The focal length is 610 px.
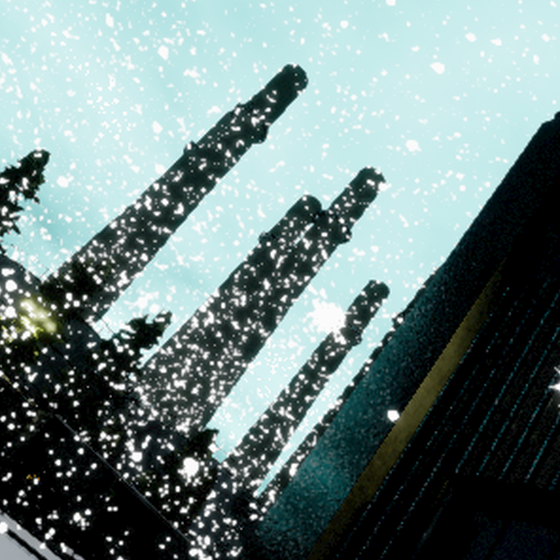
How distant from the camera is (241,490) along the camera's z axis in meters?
52.1

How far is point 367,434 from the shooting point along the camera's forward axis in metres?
4.75

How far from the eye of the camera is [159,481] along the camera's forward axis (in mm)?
45309

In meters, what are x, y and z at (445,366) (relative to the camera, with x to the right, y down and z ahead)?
(1.24, 0.71, 5.02)

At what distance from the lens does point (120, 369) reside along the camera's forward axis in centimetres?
4179

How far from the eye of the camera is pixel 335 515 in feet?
13.9

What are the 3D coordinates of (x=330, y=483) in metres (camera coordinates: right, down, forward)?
(0.34, 1.54, 4.54)

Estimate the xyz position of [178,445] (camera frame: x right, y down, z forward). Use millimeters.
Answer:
(-9264, 14955, 52200)

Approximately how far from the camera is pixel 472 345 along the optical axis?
17.1 feet

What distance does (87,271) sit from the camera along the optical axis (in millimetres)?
39252

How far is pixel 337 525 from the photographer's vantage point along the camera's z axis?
166 inches

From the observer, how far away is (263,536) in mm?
4501
